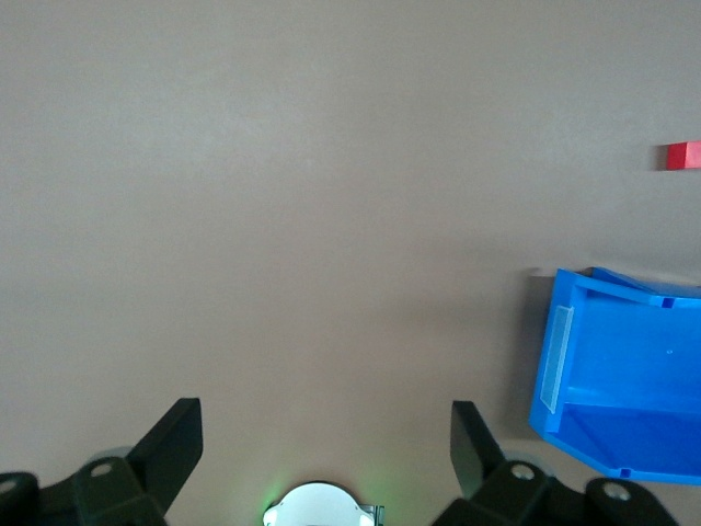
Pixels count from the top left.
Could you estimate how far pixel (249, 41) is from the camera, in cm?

57.4

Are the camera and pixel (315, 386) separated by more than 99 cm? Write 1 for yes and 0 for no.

0

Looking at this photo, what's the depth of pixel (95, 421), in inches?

27.6

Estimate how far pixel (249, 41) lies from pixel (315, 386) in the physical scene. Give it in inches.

20.2

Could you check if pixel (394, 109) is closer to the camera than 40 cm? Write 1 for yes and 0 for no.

0

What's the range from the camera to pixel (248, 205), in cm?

62.0

